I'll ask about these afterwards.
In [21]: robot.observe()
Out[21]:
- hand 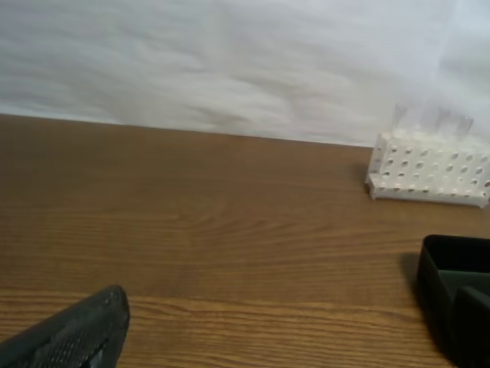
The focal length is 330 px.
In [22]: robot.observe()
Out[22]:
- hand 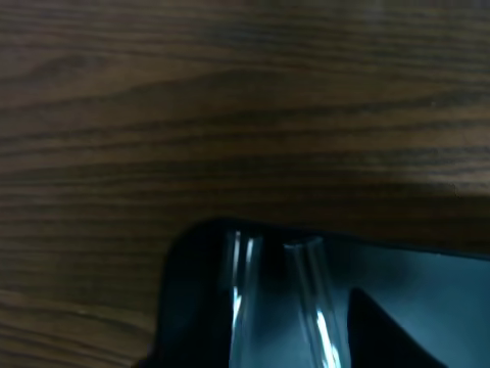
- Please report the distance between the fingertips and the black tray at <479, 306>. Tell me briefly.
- I'd put it at 10.4 cm.
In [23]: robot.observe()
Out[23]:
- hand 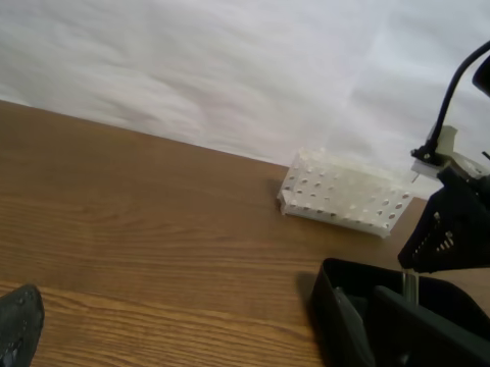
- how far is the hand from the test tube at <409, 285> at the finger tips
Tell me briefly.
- 34.4 cm.
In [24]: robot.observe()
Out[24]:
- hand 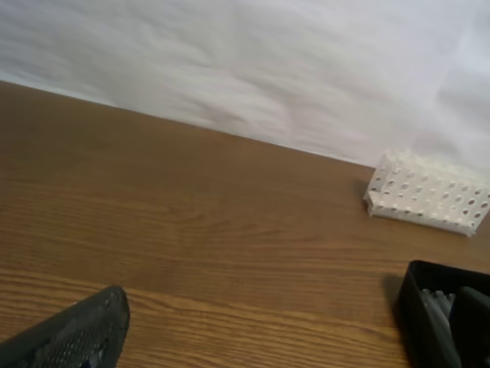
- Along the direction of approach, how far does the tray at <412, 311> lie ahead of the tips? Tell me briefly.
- I'd say 16.9 cm.
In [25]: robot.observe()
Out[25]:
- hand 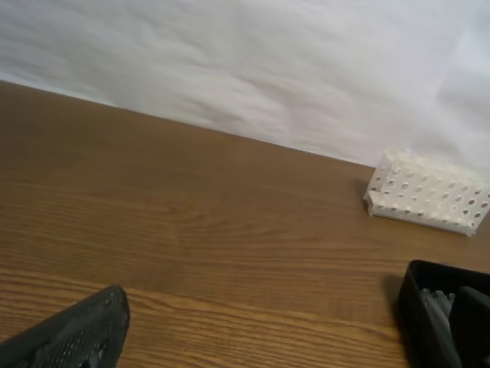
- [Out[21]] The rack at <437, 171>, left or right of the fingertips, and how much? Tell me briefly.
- Roughly 19.3 cm right for the rack at <437, 171>.
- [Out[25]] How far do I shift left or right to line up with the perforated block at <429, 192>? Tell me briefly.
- My estimate is 18.6 cm right.
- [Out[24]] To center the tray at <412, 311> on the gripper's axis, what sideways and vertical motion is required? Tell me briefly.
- 11.2 cm right and 18.1 cm down to line up with the tray at <412, 311>.
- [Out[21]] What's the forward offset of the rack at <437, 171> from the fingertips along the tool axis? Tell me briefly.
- About 37.7 cm along the axis.
